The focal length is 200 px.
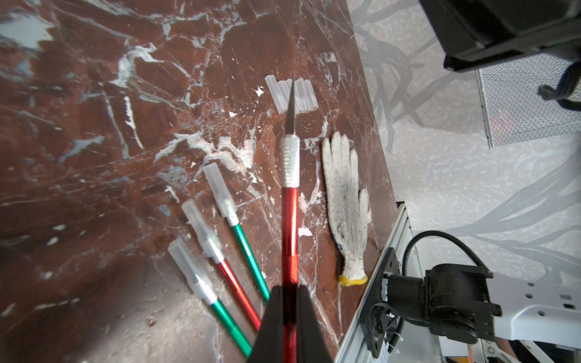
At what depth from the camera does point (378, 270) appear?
1.260 feet

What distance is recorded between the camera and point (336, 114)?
35.9 cm

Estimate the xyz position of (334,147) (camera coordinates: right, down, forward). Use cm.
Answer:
(7.2, -4.9, 32.2)

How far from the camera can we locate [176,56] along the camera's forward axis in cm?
15.8

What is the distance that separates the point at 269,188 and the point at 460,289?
30.2cm

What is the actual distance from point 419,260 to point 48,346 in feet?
2.559

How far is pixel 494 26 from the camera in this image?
0.101m

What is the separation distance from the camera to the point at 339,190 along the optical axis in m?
0.312

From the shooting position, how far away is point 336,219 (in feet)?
0.957

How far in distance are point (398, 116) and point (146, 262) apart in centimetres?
63.1

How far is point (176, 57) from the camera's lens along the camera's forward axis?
15.8cm

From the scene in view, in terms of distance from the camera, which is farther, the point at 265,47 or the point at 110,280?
the point at 265,47

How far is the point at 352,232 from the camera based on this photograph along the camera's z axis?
1.053 ft

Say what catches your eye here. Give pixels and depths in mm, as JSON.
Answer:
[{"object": "thin red carving knife", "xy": [289, 220], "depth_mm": 86}]

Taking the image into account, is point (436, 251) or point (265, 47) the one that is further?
point (436, 251)

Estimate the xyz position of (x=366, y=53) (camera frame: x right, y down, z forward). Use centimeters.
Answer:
(21.7, -33.4, 57.2)

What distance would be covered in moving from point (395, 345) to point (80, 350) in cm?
48.0

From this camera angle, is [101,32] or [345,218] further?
[345,218]
